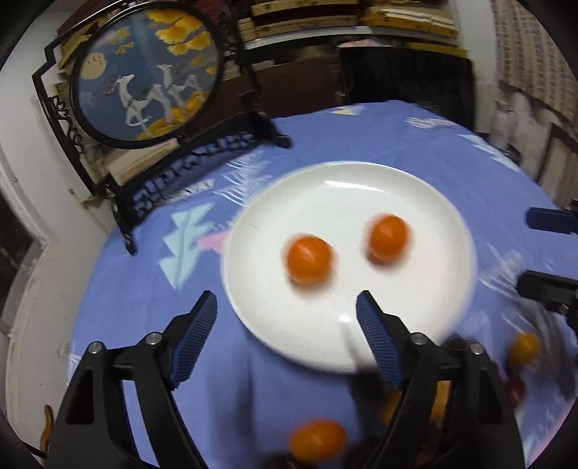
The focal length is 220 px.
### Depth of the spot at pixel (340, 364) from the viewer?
129 millimeters

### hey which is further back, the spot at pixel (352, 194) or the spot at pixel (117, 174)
The spot at pixel (117, 174)

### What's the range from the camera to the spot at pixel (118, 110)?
258 millimeters

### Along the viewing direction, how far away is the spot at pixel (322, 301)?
196 millimeters

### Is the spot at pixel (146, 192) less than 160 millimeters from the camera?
No

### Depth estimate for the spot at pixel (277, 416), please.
138 millimeters

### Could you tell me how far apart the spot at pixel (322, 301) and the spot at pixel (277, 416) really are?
113 millimeters

